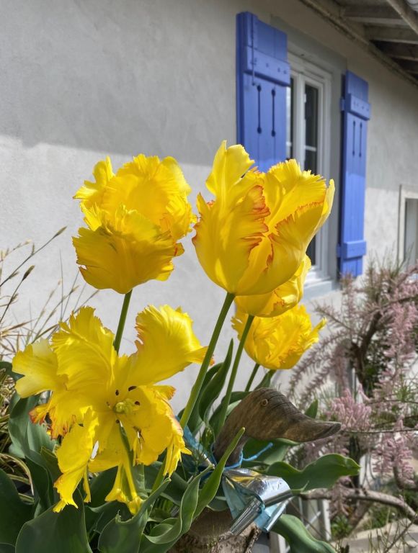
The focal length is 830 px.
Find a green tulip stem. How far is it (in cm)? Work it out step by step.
Pixel: (206, 360)
Edge pixels: (183, 428), (230, 294)
Span in the image = sqrt((230 - 183)^2 + (428 - 294)^2) = 142 px
Real span ≈ 10.6 cm
Depth = focal length * real span / span in the image = 830 * 10.6 / 142 = 62.0 cm
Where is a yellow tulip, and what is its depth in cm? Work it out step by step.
Pixel: (109, 396)
Edge pixels: (73, 504), (147, 308)
Span in the image = sqrt((147 - 73)^2 + (504 - 308)^2) = 210 px
Real span ≈ 15.0 cm
Depth = focal length * real span / span in the image = 830 * 15.0 / 210 = 59.3 cm
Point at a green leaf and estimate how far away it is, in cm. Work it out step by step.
Pixel: (215, 477)
Edge pixels: (194, 517), (241, 428)
Span in the image = sqrt((241 - 194)^2 + (517 - 428)^2) = 101 px
Real span ≈ 7.5 cm
Depth = focal length * real span / span in the image = 830 * 7.5 / 101 = 61.6 cm
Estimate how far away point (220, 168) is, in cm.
61.0
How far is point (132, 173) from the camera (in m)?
0.614
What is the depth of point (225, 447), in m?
0.656
